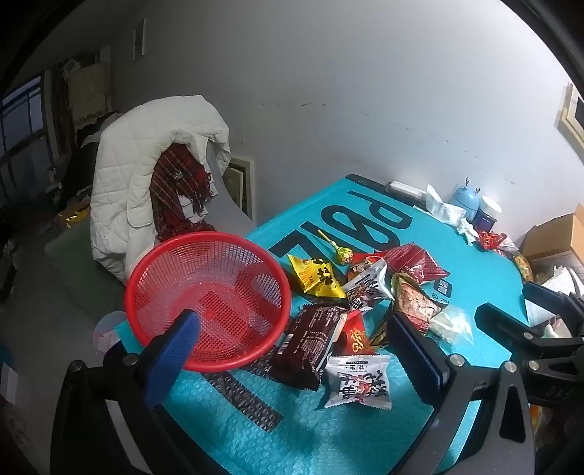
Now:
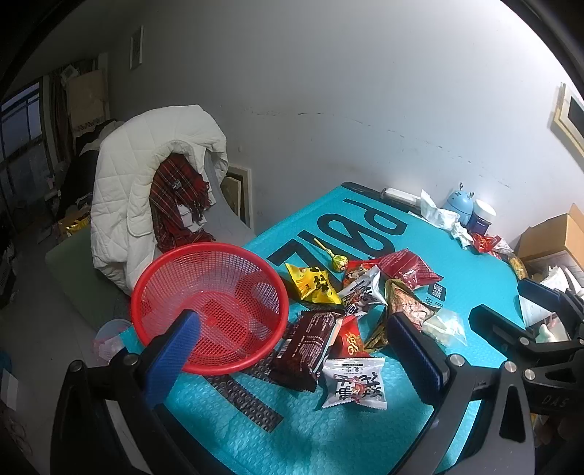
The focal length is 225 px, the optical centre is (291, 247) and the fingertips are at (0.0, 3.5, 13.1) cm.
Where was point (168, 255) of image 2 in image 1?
[165, 245]
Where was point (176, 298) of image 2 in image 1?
[174, 290]
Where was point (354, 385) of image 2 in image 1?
[358, 384]
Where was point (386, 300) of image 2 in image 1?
[392, 295]
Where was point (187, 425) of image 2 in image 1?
[183, 423]
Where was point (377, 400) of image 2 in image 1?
[382, 400]
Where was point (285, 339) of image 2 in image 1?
[286, 334]
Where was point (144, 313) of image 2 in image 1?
[139, 305]
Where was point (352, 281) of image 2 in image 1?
[356, 274]
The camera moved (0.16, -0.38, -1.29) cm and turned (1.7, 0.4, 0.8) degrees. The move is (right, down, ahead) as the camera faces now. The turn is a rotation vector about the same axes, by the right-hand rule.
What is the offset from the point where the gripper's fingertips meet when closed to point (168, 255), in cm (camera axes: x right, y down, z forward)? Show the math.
Same point in image 1: (165, 245)
Lens distortion: too large to triangulate
Depth ≈ 25.8 cm
Right of the camera ≈ -15.8 cm
Down from the camera ≈ 1.0 cm
Offset = (right, down, depth) - fingertips = (-15.8, 1.0, 25.8) - (0.0, 3.5, 13.1) = (-15.8, -2.5, 12.7) cm
Would closing now pinch that exact spot? no
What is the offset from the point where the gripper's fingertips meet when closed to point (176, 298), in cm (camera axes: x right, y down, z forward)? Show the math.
Same point in image 1: (174, 290)
Lens distortion: too large to triangulate
Depth ≈ 27.2 cm
Right of the camera ≈ -15.6 cm
Down from the camera ≈ 6.9 cm
Offset = (right, down, depth) - fingertips = (-15.6, 6.9, 27.2) - (0.0, 3.5, 13.1) = (-15.6, 3.4, 14.1) cm
Would closing now pinch that exact spot? no
